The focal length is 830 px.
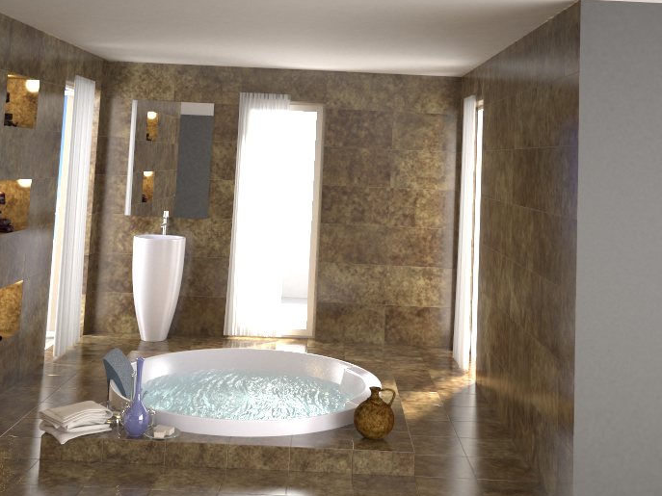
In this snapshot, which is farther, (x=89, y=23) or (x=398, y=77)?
(x=398, y=77)

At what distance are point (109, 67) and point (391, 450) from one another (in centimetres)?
468

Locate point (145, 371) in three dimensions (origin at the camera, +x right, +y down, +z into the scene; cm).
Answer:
(-128, 83, 609)

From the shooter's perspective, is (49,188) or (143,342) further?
(143,342)

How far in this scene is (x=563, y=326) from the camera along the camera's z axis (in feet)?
14.0

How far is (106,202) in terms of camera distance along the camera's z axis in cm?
784

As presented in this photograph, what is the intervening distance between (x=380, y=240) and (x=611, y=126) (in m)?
4.03

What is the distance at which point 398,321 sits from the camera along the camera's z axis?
7.95 metres

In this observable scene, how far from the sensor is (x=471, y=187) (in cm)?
692

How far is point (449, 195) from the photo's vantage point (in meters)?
7.82

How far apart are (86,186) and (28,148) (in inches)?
53.4

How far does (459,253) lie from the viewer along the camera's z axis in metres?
7.37

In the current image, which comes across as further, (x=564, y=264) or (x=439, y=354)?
(x=439, y=354)

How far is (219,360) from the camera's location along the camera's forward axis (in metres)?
6.51

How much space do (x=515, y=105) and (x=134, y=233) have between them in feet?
13.1

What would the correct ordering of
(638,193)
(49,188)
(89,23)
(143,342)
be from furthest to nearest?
(143,342)
(49,188)
(89,23)
(638,193)

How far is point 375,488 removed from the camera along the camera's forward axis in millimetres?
4587

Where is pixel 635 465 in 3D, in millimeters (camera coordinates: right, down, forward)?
(1414, 984, 4136)

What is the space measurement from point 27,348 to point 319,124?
3.19 metres

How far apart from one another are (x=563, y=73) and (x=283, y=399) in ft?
9.41

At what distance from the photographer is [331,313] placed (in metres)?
7.94

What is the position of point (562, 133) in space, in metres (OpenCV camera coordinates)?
(1.19, -0.59, 4.26)

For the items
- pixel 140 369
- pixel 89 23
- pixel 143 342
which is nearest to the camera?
pixel 140 369
